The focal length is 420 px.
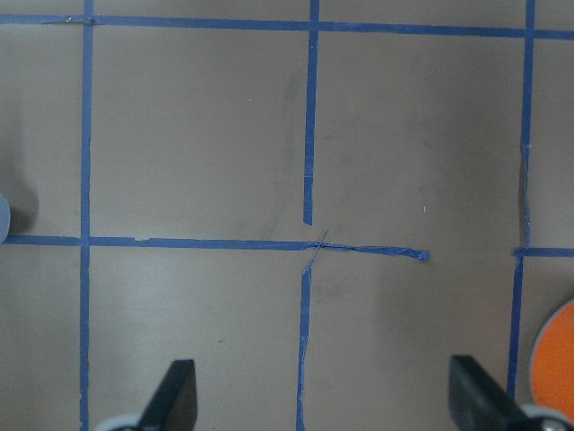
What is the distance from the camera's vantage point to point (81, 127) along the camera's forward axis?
17.77 inches

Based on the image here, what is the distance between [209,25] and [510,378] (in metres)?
0.512

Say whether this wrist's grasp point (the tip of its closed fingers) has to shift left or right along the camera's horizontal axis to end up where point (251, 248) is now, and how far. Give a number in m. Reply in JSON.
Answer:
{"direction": "left", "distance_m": 0.052}

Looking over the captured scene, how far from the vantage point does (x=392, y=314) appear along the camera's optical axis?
462 mm

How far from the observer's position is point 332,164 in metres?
0.456

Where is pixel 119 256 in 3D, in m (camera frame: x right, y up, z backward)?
(-0.185, -0.043, -0.457)

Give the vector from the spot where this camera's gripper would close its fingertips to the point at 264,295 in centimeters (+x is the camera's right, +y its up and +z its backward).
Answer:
(-3.9, -2.9, -29.9)

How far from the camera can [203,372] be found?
18.19 inches

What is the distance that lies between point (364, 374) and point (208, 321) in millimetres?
184

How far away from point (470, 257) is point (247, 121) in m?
0.288

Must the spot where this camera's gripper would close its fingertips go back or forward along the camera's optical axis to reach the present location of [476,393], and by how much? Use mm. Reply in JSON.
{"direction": "back", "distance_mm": 37}

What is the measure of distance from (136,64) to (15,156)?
0.545ft

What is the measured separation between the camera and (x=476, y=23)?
45.2 centimetres

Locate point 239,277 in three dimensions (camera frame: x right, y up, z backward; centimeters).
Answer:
(-5.4, -6.6, -45.9)

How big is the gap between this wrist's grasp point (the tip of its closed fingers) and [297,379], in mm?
327

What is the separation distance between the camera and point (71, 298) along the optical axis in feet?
1.501

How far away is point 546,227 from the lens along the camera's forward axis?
46.1 centimetres

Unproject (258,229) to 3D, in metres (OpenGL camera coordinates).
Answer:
(-0.032, -0.014, -0.457)

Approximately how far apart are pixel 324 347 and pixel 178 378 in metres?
0.354

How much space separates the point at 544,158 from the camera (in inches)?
18.04

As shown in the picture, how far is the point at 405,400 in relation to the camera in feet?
1.529

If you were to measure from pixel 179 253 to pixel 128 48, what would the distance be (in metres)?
0.229
